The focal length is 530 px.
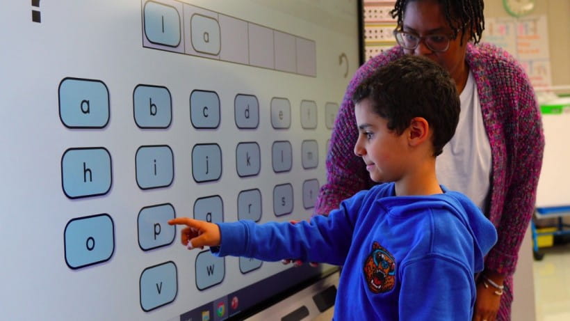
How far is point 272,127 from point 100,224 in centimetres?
45

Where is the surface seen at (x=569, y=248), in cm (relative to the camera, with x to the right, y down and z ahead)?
(208, 64, 385)

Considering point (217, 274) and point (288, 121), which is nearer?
point (217, 274)

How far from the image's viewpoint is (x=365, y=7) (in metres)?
1.42

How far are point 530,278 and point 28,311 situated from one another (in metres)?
1.51

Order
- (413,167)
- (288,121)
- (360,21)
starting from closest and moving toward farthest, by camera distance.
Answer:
(413,167), (288,121), (360,21)

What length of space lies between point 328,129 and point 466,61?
372mm

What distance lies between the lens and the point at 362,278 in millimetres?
700

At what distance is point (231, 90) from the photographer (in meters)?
0.93

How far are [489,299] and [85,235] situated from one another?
2.48 ft

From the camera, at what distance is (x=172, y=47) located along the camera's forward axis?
2.63 ft

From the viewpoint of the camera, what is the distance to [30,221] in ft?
1.94

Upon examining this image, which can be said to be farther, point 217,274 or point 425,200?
point 217,274

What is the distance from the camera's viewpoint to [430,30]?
0.92m

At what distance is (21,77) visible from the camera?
0.59 meters

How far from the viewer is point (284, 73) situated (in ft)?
3.58

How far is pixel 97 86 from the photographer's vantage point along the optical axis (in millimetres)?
681

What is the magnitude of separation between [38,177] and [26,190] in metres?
0.02

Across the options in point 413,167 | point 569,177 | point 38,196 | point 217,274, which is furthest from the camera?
point 569,177

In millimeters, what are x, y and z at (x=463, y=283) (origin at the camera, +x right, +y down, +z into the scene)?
(210, 145, 620)

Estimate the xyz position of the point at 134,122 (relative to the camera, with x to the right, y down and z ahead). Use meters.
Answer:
(-0.21, -0.05, 0.74)

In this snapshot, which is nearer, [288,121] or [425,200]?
[425,200]

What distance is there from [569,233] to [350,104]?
352 centimetres
